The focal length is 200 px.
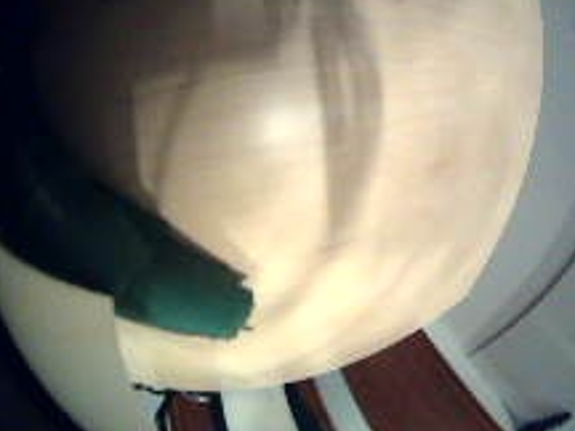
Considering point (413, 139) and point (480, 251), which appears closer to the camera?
point (413, 139)

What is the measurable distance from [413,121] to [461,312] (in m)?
0.997

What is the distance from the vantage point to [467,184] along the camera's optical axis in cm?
8.1

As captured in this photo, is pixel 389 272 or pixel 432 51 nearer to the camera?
pixel 432 51

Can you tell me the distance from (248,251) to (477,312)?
100.5 centimetres

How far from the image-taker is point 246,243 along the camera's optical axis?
72 mm

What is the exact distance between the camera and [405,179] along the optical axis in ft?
0.224

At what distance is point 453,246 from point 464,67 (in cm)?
12.0

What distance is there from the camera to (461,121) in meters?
0.057

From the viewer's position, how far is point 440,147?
0.063m

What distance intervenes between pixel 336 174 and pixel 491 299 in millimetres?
938

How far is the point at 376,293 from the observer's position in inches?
4.66

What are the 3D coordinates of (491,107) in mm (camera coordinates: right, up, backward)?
(98, 47, -55)

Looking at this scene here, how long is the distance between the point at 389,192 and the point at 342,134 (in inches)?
1.30

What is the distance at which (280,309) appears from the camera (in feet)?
0.340

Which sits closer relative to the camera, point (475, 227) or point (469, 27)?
point (469, 27)

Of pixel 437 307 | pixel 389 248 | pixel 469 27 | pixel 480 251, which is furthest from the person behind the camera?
pixel 437 307

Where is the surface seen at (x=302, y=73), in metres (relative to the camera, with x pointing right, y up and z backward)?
(0.002, 0.035, -0.042)

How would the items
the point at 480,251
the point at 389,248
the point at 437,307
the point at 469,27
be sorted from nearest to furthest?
the point at 469,27, the point at 389,248, the point at 480,251, the point at 437,307

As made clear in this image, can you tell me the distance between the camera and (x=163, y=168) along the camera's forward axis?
0.051m

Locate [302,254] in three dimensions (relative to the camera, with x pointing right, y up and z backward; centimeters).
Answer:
(0.5, -1.5, -8.0)

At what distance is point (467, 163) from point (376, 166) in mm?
58

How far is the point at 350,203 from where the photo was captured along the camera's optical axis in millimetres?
70
